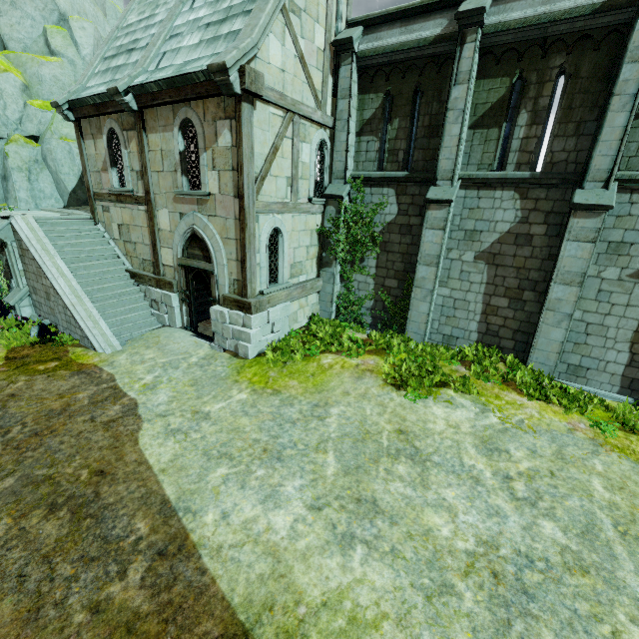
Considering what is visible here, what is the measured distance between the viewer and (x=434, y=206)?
994 centimetres

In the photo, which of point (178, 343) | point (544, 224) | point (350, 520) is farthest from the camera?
point (178, 343)

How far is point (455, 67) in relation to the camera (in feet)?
29.2

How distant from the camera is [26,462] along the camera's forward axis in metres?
5.93

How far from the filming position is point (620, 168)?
26.5 ft

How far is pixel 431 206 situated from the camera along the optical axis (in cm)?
998

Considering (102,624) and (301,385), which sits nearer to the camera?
(102,624)

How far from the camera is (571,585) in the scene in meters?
4.32

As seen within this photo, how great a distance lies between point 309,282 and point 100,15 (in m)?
21.0

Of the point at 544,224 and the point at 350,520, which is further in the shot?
the point at 544,224

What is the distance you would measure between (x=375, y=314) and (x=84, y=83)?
1344 cm

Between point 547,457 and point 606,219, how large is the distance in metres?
6.49

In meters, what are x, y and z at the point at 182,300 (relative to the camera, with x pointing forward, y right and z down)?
(11.17, -4.80, -0.68)

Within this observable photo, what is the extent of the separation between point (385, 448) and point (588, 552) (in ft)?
10.9

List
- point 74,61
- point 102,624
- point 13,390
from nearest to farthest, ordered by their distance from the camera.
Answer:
point 102,624, point 13,390, point 74,61

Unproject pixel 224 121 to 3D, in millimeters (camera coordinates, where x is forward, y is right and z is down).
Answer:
(8328, -2485, -5166)

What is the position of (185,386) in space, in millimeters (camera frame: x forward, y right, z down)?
(8508, -3576, 1795)

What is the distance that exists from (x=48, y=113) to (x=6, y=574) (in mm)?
19610

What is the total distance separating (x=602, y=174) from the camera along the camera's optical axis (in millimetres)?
7961

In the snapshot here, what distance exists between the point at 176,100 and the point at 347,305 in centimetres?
836

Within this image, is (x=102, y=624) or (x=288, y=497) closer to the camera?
(x=102, y=624)

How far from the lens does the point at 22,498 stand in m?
5.25

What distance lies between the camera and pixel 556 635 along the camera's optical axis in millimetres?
3854
